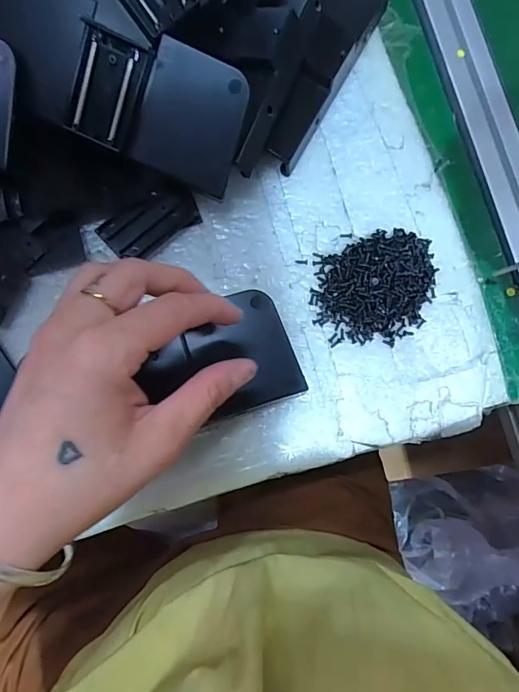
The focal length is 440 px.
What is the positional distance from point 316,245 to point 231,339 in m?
0.093

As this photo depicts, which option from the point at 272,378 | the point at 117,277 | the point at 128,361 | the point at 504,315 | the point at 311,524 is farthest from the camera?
the point at 311,524

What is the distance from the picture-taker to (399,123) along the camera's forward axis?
0.329 m

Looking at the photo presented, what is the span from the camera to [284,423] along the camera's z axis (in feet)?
0.942

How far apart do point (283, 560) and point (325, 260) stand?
0.676ft

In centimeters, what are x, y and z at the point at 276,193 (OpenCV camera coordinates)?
(1.2, -10.9, 31.3)

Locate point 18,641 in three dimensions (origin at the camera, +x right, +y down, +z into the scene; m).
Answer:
(-0.218, 0.267, 0.395)

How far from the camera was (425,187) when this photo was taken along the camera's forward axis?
1.059ft

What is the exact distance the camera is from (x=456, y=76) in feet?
1.150

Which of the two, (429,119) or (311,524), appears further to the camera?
(311,524)

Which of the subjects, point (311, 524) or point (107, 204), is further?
point (311, 524)

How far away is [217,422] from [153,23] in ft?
0.818

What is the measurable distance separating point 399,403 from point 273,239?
14.3 centimetres

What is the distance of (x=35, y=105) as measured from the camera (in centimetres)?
25.7

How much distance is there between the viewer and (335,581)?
25.7cm

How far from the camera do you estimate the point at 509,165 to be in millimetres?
341

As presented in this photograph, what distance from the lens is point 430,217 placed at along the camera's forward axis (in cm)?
31.9

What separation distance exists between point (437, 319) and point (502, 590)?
0.799 meters

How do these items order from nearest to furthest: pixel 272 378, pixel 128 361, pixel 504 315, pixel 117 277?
pixel 128 361 → pixel 117 277 → pixel 272 378 → pixel 504 315

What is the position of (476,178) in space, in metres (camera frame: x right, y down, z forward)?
(0.169, -0.130, 0.339)

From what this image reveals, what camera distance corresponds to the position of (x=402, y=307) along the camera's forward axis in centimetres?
29.9

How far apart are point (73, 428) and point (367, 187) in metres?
0.263
